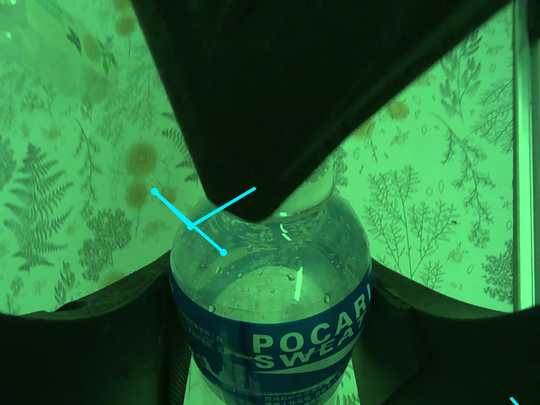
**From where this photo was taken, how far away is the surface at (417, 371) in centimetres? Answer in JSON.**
{"answer_cm": 6.8}

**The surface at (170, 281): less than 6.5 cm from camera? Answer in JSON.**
{"answer": false}

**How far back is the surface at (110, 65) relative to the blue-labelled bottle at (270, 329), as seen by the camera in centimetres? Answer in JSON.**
{"answer_cm": 30.2}

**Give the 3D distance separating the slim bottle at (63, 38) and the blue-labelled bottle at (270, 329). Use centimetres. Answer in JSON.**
{"answer_cm": 35.7}

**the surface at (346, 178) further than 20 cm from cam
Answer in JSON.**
{"answer": true}

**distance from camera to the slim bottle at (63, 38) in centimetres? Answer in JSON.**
{"answer_cm": 31.1}

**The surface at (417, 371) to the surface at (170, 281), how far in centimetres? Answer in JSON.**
{"answer_cm": 6.6}

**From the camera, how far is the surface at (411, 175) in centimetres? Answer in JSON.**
{"answer_cm": 30.9}

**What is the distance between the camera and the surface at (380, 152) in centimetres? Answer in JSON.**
{"answer_cm": 31.7}

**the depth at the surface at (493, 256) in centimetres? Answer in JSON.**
{"answer_cm": 28.5}

